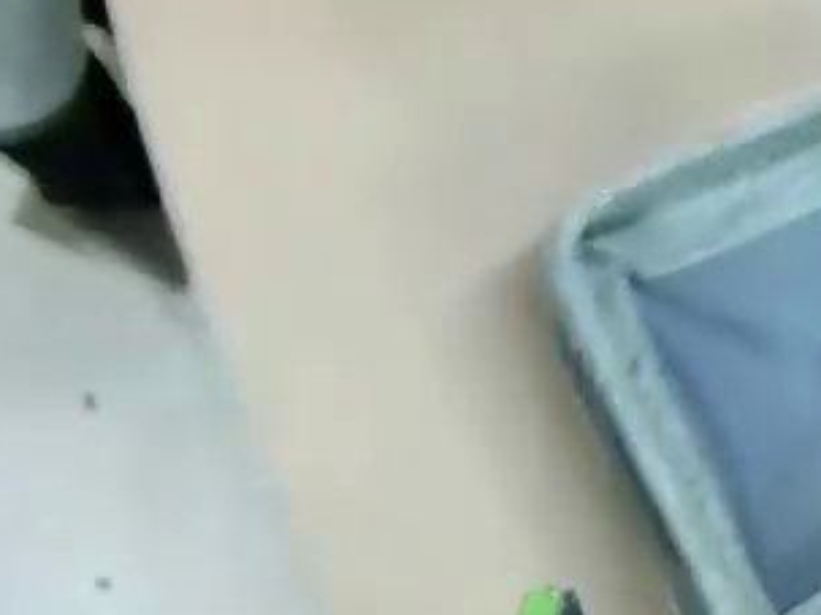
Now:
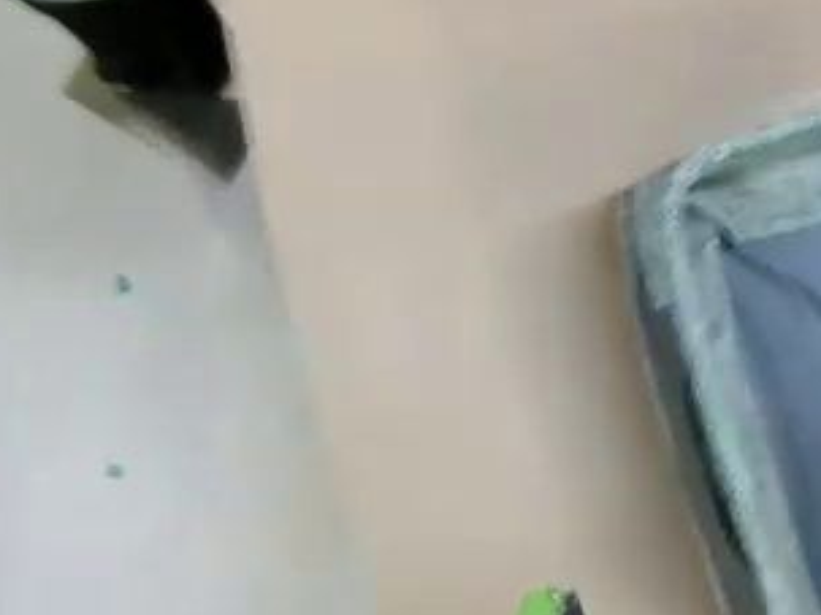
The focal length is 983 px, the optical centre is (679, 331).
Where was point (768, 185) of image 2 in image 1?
[670, 222]
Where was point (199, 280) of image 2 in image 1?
[162, 391]
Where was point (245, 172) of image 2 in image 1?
[195, 280]
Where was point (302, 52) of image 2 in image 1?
[223, 153]
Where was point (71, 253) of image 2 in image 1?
[36, 378]
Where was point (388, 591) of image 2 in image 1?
out of view
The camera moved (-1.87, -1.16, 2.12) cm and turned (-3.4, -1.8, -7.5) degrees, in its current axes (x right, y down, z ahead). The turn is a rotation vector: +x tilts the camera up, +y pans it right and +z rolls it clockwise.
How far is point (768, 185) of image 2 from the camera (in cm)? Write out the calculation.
Same point in image 1: (670, 222)
Lens distortion: small
Corrected for the turn = (670, 222) rotated by (3.4, 1.8, 7.5) degrees = (719, 164)
Disparity in x = 719 − 768 = -49 px
Pixels from centre = 719 − 679 = 40 px
Depth = (focal length × move right − pixels from centre × move ahead) / disparity = (983 × (-1.87) − 40 × 2.12) / (-49) = (-1838.21 − 84.8) / (-49) = -1923.01 / (-49) = 39.2 cm
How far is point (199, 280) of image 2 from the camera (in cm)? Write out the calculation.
Same point in image 1: (162, 391)
Lens distortion: too large to triangulate
Depth by eye ≈ 115.0 cm
